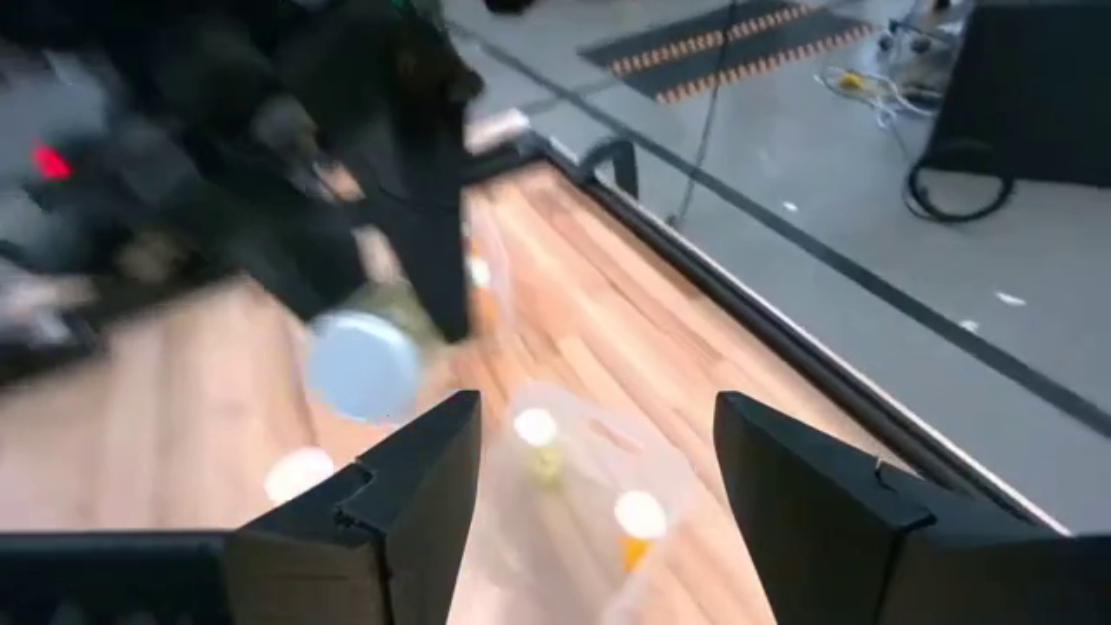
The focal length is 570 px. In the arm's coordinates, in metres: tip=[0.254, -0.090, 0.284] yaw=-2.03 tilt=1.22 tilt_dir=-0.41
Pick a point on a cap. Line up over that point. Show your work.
Cap: pixel (361, 368)
Spot straight below the gripper: below the picture
Gap right in the picture ≈ -0.062 m
Gap up in the picture ≈ 0.033 m
Picture right, in the arm's axes = (cos(yaw), sin(yaw)) = (cos(-2.03), sin(-2.03)) = (-0.443, -0.896)
Picture up, in the arm's axes = (-sin(yaw), cos(yaw)) = (0.896, -0.443)
Move = gap right * picture right + gap up * picture up = -0.062 * (-0.443, -0.896) + 0.033 * (0.896, -0.443) = (0.057, 0.041) m
Goal = tip + move = (0.254, -0.090) + (0.057, 0.041) = (0.311, -0.049) m
Distance to move = sqrt(0.057^2 + 0.041^2) = 0.070 m
Lined up before moving (within 0.02 m)? 0.070 >= 0.02, so no
